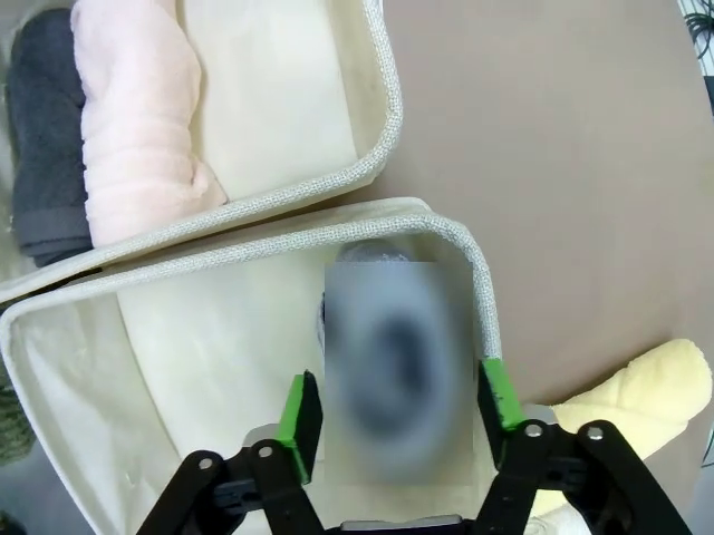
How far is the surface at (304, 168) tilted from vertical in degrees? 88°
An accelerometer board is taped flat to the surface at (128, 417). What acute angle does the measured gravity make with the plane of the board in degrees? 3°
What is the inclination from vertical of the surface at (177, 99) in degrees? 12°
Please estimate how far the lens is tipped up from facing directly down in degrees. 11°
